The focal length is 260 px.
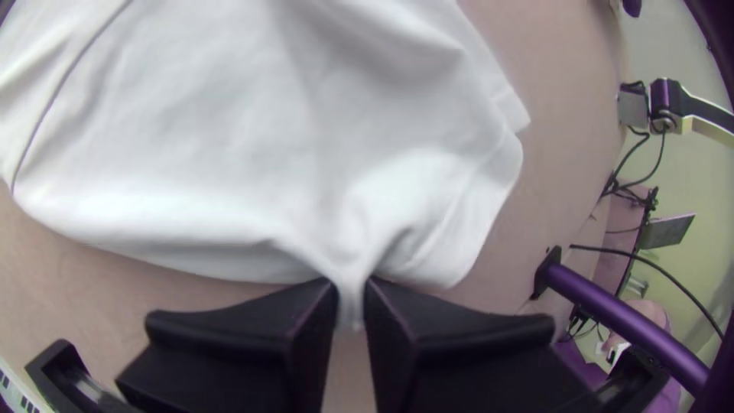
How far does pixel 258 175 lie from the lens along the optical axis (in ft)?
0.319

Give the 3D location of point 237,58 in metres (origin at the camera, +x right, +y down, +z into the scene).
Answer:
(-0.042, -0.057, 0.081)

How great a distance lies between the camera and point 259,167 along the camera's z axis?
0.319 feet

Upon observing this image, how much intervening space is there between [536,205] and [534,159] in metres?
0.040

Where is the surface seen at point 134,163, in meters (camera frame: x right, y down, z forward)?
(-0.085, -0.019, 0.079)

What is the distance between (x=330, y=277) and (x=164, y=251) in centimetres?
6.9

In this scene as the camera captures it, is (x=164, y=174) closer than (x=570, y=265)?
Yes

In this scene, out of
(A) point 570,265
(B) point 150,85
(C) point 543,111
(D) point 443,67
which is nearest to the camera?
(B) point 150,85

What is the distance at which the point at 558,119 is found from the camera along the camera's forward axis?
15.5 cm

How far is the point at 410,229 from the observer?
0.349 feet

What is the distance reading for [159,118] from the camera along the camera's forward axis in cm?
7.7

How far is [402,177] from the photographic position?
11.2 cm

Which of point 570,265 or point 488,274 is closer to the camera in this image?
point 488,274

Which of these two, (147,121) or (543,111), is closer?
(147,121)

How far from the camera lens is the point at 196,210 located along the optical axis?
0.286 feet

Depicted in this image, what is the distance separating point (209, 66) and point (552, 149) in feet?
0.757

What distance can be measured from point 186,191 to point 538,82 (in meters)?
0.220

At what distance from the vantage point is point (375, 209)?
0.109 m

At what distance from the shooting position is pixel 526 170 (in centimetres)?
15.4

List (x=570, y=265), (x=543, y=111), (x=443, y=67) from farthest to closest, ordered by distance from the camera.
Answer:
(x=570, y=265)
(x=543, y=111)
(x=443, y=67)

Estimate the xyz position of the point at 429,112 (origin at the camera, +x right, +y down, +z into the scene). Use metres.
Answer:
(0.037, -0.045, 0.111)

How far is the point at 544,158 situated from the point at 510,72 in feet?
0.251
